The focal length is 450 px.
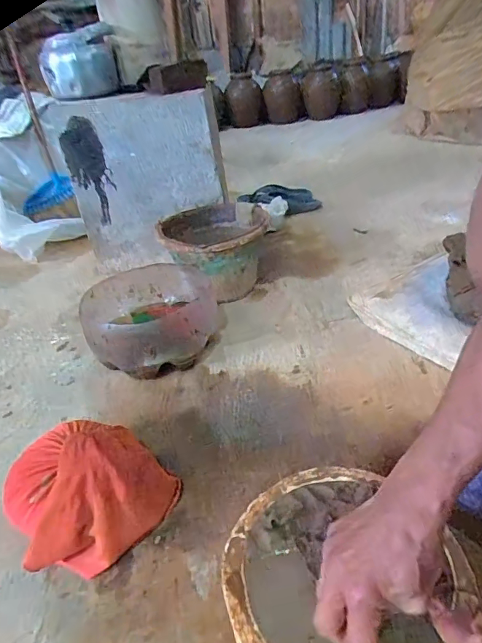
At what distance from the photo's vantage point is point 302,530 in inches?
18.71

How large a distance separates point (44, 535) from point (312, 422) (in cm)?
38.1

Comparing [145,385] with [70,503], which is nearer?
[70,503]

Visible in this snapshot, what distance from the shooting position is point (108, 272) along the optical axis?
3.966 ft

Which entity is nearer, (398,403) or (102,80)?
(398,403)

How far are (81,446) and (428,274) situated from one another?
2.575ft

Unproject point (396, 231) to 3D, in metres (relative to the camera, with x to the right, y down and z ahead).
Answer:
(0.435, -0.252, 1.236)

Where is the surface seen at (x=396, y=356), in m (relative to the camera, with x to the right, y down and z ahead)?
(0.273, 0.062, 0.777)

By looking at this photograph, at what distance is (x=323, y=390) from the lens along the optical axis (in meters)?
0.735

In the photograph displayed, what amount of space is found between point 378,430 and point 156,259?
2.581 ft

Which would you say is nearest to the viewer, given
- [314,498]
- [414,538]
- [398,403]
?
[414,538]

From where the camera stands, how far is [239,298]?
3.363ft

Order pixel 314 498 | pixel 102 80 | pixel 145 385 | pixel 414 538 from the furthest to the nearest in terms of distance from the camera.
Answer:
pixel 102 80 → pixel 145 385 → pixel 314 498 → pixel 414 538

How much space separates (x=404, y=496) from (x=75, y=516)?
0.374m

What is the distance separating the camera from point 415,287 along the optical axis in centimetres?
92.9

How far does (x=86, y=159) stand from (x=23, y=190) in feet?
1.833

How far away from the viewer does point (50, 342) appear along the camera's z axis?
3.144 feet

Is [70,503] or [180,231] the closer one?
[70,503]

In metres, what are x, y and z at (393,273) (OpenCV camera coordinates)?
(0.350, -0.110, 1.012)

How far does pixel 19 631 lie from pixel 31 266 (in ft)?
3.372

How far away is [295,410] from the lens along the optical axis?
0.701m

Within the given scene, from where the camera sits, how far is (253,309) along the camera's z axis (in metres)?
0.979

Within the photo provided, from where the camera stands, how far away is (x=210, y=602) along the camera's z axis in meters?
0.476
